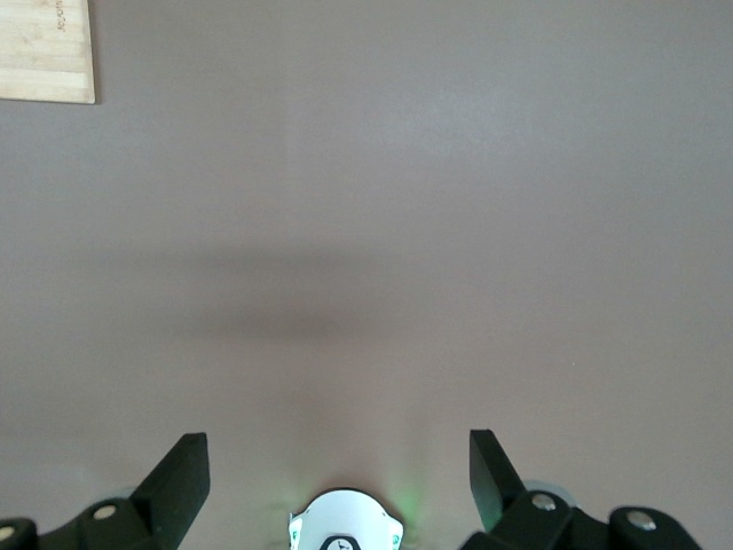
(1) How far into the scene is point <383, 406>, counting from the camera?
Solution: 69 centimeters.
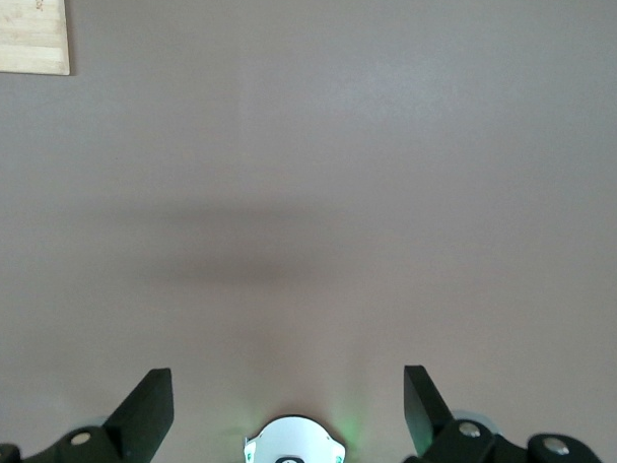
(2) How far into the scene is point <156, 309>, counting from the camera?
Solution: 69 centimeters.
